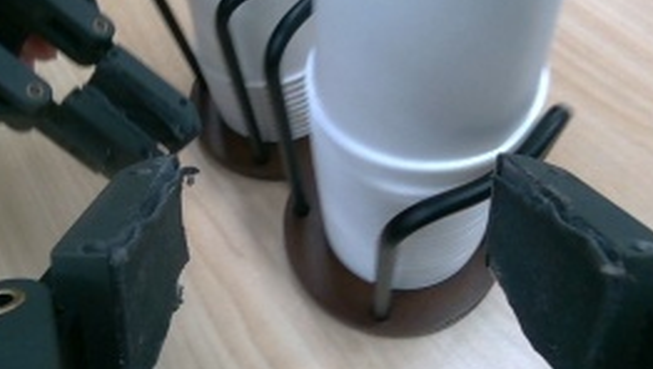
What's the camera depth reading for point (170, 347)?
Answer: 25.9 centimetres.
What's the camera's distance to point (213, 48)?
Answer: 24.5 centimetres.
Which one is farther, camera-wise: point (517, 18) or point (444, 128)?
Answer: Point (444, 128).
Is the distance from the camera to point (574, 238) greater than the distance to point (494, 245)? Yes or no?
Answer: No.
